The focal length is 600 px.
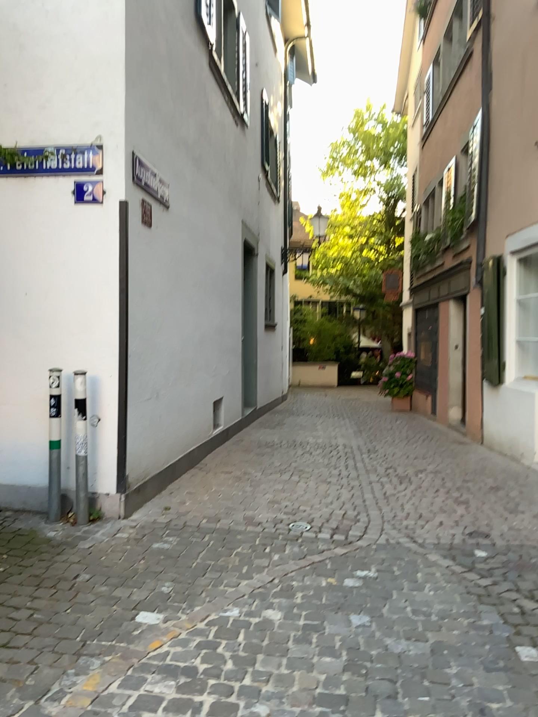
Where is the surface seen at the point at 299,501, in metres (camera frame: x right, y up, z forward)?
(0.25, -1.19, 4.72)

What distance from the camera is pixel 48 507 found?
13.5ft

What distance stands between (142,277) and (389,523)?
8.37 ft

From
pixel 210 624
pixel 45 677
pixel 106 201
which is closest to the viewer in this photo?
pixel 45 677

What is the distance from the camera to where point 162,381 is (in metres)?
4.93

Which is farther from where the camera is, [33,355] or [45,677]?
[33,355]

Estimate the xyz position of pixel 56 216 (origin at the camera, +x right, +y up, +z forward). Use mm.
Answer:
(-1468, 936, 4141)

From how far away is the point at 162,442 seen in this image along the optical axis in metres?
4.95

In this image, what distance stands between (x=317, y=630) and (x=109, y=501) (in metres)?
1.94

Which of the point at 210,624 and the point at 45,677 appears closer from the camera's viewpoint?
the point at 45,677

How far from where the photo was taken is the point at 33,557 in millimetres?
3346

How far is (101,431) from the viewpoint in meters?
4.09

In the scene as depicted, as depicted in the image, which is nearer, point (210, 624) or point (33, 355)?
point (210, 624)

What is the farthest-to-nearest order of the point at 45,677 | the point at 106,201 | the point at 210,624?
the point at 106,201, the point at 210,624, the point at 45,677

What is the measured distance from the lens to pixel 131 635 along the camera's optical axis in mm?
2543

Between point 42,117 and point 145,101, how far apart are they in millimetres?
764

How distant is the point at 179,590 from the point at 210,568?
0.32m

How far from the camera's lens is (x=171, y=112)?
16.3 feet

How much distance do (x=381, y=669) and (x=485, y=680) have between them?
1.26 feet

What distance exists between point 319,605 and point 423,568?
0.81 meters

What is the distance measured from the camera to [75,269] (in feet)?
13.5

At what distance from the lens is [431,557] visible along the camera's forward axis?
3.55 metres

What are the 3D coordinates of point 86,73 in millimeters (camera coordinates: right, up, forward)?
(-1243, 1909, 4102)
